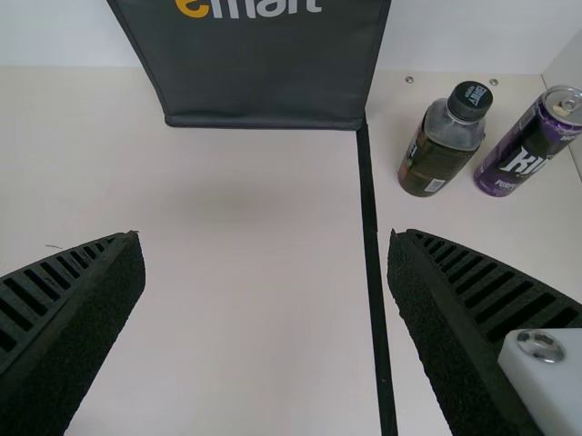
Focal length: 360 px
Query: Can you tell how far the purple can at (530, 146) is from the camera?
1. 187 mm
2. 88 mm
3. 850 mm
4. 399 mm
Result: 4. 399 mm
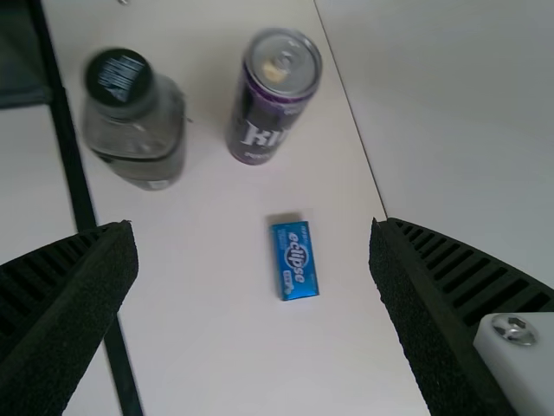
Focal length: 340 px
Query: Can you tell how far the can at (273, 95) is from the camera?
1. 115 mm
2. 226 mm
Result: 2. 226 mm
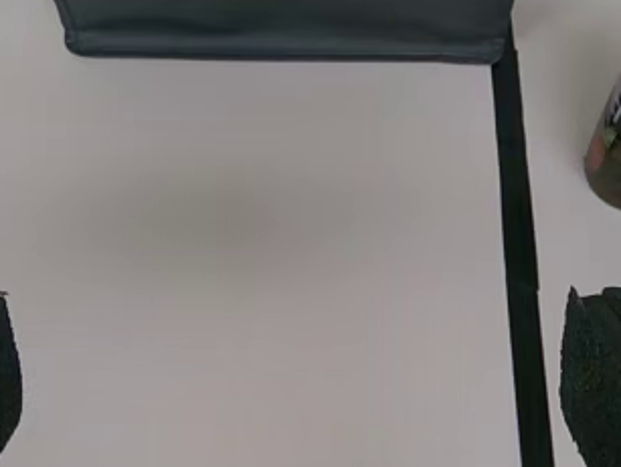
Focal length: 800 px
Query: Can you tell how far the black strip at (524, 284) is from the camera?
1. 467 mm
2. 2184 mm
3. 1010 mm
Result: 1. 467 mm
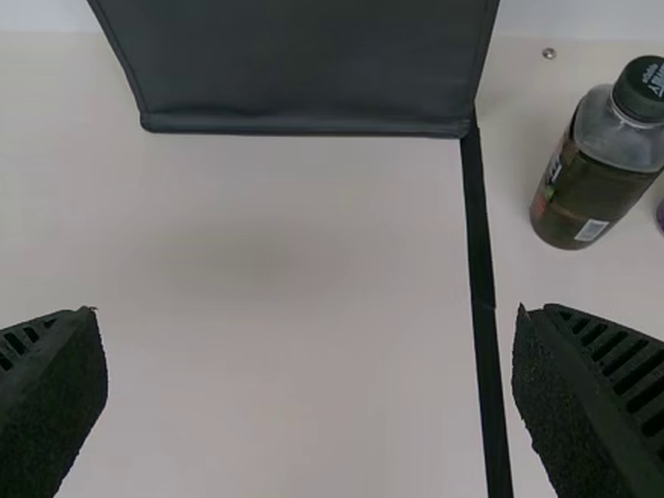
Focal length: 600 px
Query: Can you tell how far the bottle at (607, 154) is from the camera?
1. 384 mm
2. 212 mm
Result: 1. 384 mm
